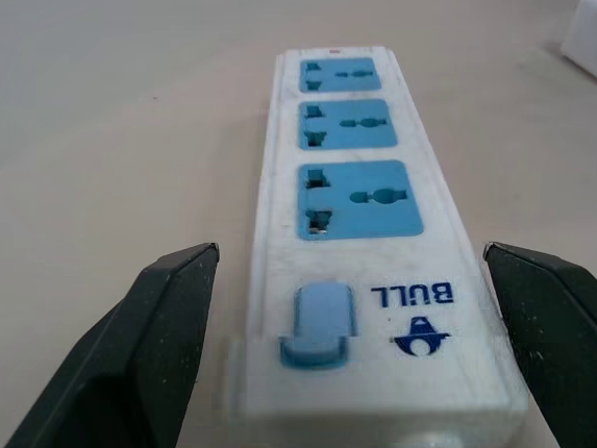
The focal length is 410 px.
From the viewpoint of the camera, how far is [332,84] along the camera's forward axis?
0.158m

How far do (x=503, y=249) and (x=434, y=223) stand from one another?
0.017 metres

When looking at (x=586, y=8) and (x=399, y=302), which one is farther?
(x=586, y=8)

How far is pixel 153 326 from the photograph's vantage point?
0.064 m

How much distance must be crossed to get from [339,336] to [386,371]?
0.036 feet

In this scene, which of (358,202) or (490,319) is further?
(358,202)

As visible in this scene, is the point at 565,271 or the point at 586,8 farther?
the point at 586,8

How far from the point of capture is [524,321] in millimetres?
84

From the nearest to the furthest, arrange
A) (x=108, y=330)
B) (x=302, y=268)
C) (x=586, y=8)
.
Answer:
(x=108, y=330)
(x=302, y=268)
(x=586, y=8)

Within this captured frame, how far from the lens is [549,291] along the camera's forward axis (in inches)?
2.99

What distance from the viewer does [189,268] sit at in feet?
0.272

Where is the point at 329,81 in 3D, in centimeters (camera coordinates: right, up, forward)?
(1.2, 5.5, 15.9)

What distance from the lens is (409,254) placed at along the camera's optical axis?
9.5 centimetres

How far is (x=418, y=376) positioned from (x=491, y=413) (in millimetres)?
13

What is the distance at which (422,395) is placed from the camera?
0.237 ft

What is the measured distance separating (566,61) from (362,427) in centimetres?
24.8

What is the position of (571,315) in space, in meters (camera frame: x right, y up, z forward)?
(0.048, -0.016, 0.069)

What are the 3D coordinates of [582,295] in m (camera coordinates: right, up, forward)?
(0.050, -0.013, 0.069)

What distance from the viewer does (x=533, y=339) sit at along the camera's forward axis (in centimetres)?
8.0

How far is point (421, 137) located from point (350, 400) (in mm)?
88

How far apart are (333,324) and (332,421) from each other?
1.8cm

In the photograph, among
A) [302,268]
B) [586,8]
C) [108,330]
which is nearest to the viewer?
[108,330]

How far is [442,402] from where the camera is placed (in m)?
0.071
